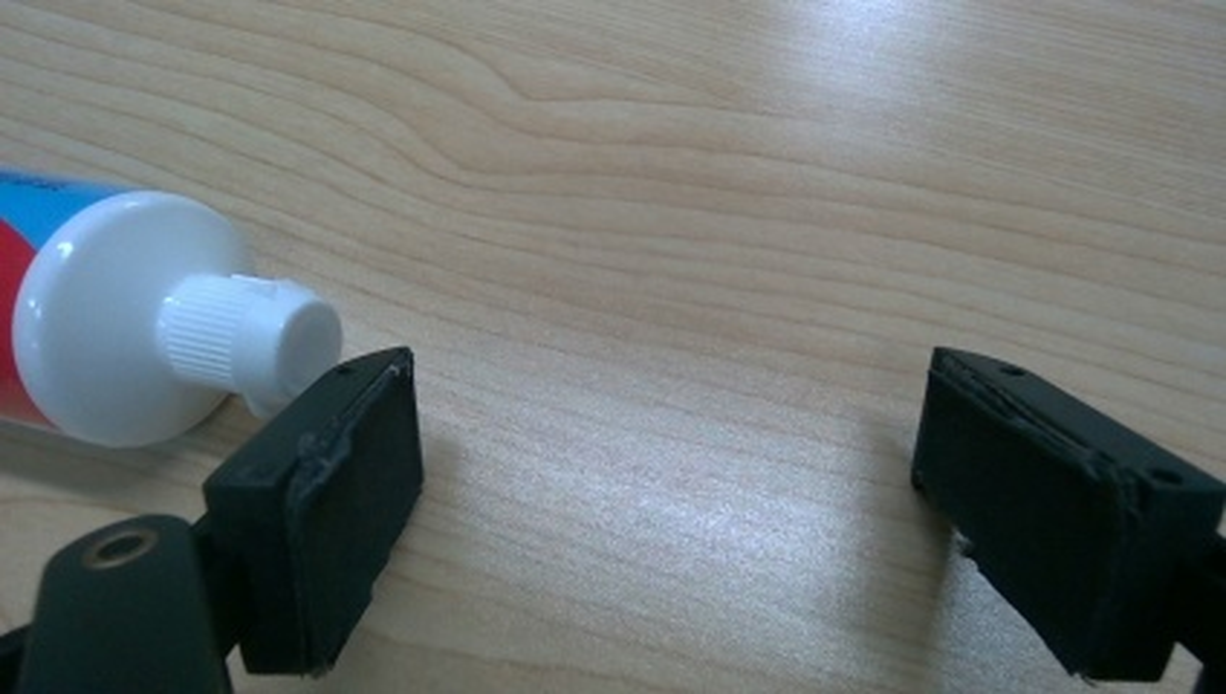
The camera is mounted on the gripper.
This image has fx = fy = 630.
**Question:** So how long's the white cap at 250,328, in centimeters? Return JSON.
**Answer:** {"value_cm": 2.3}

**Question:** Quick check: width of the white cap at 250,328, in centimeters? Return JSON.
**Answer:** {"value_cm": 1.6}

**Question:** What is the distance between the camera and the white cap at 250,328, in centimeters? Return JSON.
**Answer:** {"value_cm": 8.3}

